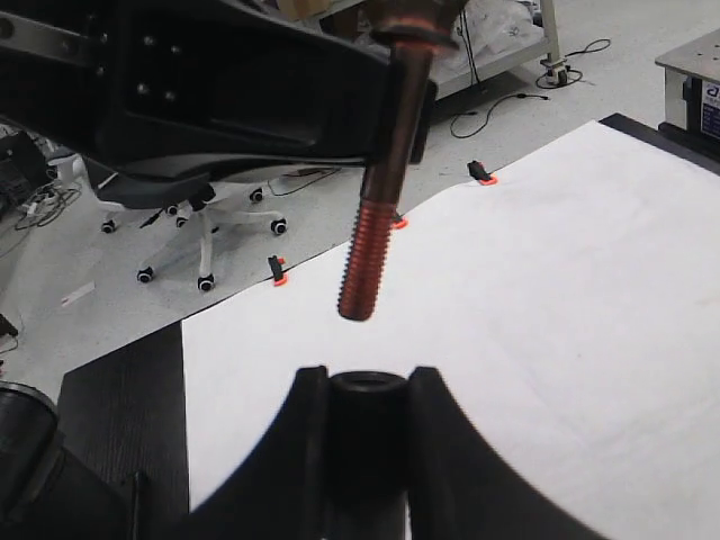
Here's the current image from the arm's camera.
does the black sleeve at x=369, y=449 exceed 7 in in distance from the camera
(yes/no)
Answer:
No
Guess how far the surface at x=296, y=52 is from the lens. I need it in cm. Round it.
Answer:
Around 11 cm.
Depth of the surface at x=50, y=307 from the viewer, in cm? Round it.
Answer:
The camera is 267 cm from the surface at x=50, y=307.
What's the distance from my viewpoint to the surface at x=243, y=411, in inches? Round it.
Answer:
Roughly 22 in.
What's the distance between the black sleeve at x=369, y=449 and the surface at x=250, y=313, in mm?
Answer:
My estimate is 593 mm.
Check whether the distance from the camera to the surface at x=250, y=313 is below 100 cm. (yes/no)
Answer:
Yes
